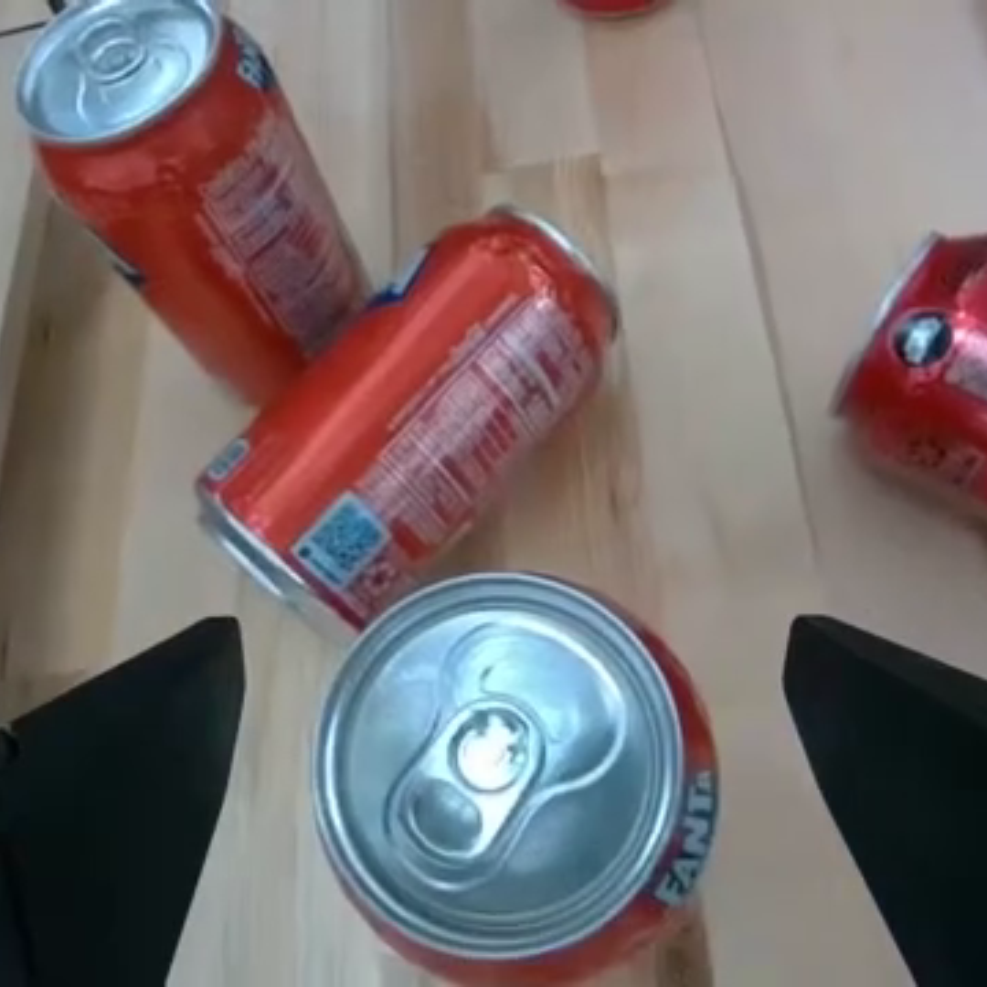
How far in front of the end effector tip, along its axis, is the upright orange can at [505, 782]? 0.014 metres
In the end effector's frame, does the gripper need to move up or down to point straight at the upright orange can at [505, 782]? down
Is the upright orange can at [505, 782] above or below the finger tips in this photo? below
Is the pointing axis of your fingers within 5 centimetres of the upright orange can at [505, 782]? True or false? true
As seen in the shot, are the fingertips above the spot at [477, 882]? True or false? true
